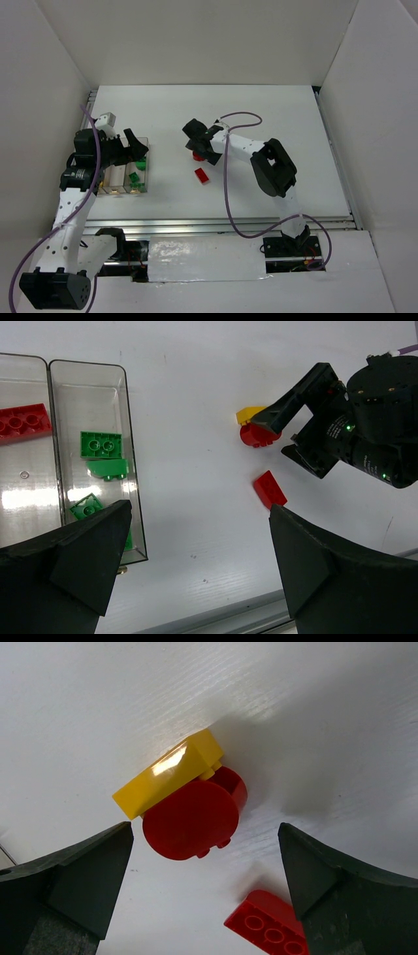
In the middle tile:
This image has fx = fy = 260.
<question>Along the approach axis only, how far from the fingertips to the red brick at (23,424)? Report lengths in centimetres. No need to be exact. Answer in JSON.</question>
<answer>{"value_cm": 14}</answer>
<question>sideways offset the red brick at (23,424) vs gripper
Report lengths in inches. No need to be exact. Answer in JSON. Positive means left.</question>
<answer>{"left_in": 8}</answer>
